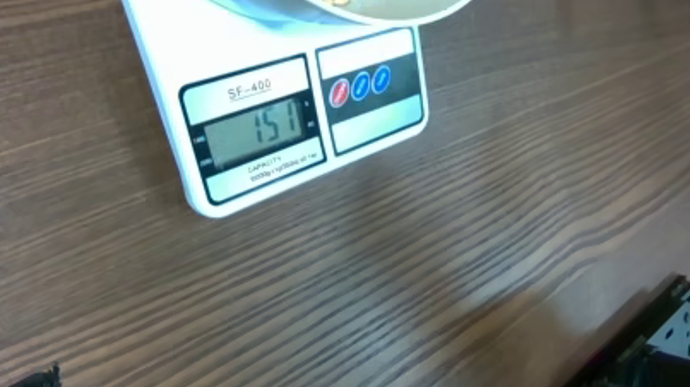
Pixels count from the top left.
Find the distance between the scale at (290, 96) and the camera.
26.6 cm

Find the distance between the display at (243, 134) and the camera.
25.5 cm

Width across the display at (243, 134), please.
2.1 cm

